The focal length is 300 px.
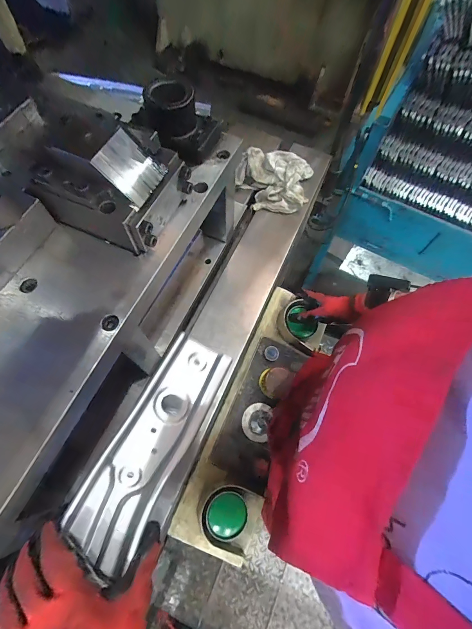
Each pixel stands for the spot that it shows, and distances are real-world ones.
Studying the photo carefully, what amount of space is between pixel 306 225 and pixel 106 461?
825 mm

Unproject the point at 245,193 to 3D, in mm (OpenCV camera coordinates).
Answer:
(24, -299, 746)

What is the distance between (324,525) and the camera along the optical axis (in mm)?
190

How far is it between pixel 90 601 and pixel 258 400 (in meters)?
0.38

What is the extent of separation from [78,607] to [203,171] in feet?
1.65

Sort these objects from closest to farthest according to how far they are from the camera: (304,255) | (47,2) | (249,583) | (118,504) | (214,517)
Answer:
(47,2), (118,504), (214,517), (249,583), (304,255)

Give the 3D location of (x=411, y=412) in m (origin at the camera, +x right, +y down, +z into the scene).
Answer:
(0.110, 0.062, 0.190)

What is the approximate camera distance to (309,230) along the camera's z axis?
943mm

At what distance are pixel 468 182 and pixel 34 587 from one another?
124.1 centimetres

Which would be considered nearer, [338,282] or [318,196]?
[318,196]

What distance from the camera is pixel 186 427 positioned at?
0.36 metres

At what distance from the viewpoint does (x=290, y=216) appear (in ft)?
2.36

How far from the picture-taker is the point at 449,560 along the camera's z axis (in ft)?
0.47

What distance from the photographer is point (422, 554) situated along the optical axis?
151 millimetres

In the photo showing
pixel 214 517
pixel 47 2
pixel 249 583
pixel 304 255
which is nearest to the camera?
pixel 47 2

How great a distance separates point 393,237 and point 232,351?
72.0 cm

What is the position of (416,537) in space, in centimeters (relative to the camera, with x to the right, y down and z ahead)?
(9.3, 11.6, 15.6)

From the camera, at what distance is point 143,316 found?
539mm

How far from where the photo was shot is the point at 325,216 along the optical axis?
3.022ft

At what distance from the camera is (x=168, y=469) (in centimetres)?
33.5

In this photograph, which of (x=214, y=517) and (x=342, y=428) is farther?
(x=214, y=517)

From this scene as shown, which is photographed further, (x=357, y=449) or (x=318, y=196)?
(x=318, y=196)

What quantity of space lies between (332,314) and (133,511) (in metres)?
0.42
